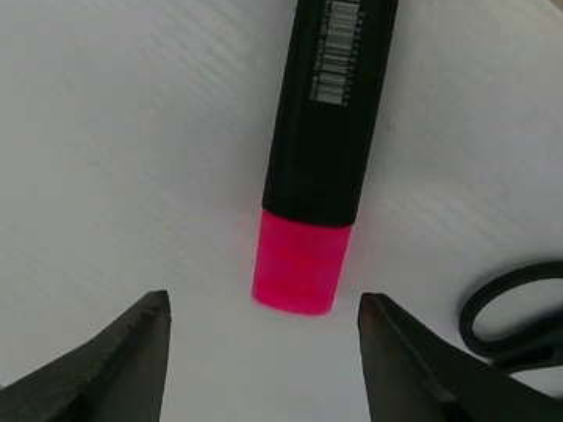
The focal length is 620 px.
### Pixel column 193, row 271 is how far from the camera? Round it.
~20 cm.

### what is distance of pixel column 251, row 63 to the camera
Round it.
~17 cm.

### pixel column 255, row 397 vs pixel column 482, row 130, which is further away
Pixel column 255, row 397.

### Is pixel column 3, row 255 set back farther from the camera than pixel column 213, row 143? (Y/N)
Y.

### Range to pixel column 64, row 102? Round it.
~18 cm.

